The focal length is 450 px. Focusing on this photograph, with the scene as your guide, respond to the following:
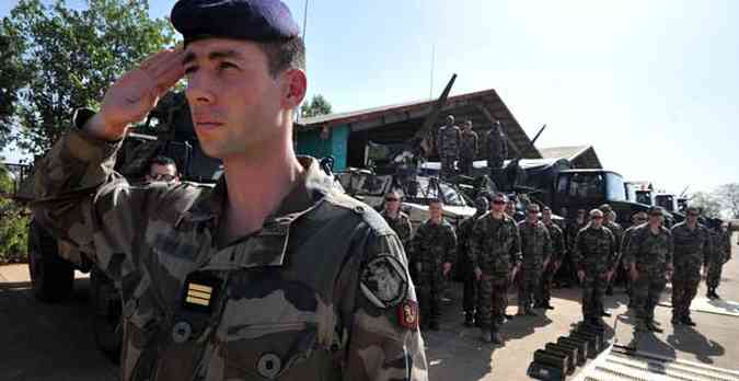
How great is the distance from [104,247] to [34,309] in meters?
5.83

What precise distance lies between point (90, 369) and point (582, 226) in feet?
31.1

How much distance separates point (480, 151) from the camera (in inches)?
698

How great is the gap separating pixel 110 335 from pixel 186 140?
8.56 feet

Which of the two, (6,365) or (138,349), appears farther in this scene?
(6,365)

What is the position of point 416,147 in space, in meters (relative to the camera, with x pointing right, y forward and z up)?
(1.08, 10.40, 0.99)

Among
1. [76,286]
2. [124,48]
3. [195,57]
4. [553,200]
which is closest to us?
[195,57]

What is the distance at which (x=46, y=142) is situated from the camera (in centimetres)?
1616

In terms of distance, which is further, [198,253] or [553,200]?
[553,200]

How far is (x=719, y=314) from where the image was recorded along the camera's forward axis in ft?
24.7

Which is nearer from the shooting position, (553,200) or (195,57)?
(195,57)

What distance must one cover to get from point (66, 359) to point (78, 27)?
16.3 metres

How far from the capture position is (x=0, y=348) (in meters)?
4.29

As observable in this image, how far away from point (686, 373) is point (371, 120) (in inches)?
468

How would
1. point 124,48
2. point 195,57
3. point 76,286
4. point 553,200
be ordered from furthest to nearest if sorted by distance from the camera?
point 124,48 > point 553,200 > point 76,286 > point 195,57

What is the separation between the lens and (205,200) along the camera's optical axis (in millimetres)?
1201

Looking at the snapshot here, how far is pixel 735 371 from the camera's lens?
4824mm

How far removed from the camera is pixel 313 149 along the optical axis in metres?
14.5

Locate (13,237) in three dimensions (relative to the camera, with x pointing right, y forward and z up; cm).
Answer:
(-697, 886, -91)

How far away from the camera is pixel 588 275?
6.67 m

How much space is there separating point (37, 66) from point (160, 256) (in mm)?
18673

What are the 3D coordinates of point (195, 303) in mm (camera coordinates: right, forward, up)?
(-388, 1009, -253)

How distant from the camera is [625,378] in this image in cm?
426
